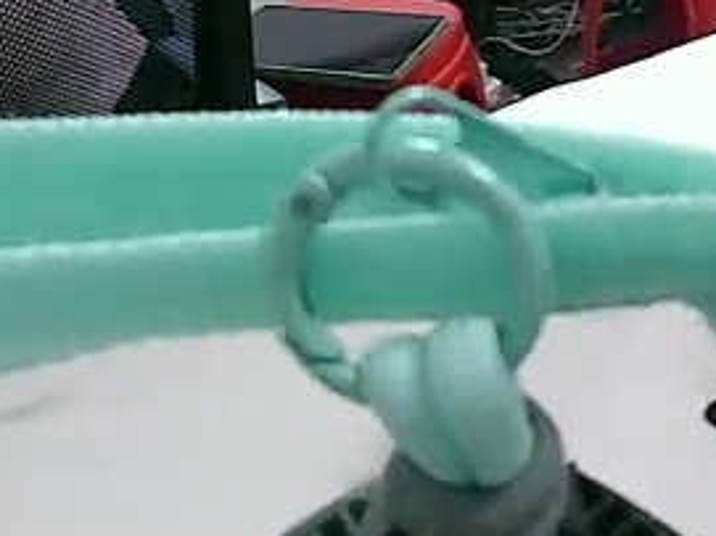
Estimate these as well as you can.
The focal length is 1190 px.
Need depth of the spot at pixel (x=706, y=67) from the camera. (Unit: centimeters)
55.8 cm
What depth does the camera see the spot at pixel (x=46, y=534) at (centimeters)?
39.7 cm
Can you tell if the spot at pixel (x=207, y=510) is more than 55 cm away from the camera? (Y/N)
N
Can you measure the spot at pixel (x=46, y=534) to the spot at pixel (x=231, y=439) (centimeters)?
6.4 cm
